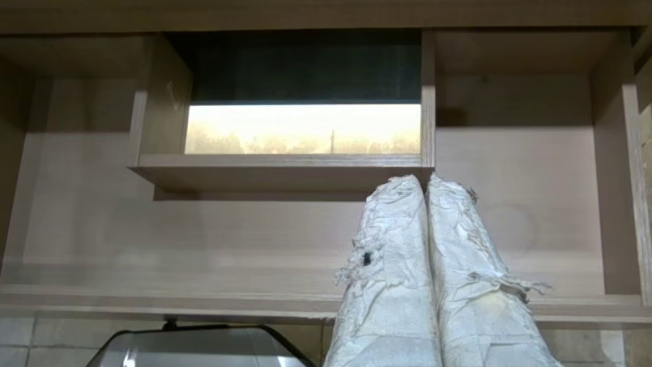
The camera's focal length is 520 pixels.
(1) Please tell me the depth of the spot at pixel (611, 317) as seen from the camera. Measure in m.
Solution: Estimated at 0.53m.
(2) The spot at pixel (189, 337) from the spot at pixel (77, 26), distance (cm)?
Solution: I get 46cm.
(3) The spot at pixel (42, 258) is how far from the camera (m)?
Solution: Approximately 0.86m.
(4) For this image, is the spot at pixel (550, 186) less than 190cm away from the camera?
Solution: Yes.
